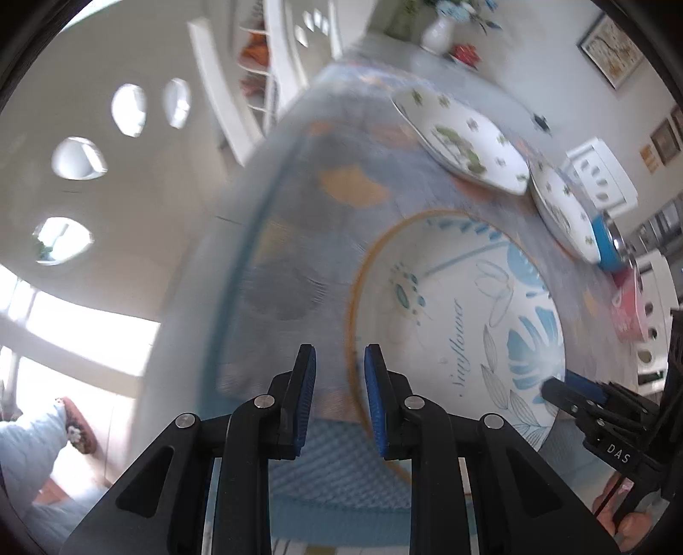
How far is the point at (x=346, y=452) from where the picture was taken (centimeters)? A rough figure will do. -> 13 cm
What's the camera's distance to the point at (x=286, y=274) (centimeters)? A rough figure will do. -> 16 cm
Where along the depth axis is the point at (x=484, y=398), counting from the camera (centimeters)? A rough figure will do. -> 15 cm
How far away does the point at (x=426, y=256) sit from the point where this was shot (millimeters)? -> 169 mm
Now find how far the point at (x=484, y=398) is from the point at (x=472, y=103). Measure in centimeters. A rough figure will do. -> 55 cm
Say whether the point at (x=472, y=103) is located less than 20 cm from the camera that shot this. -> no
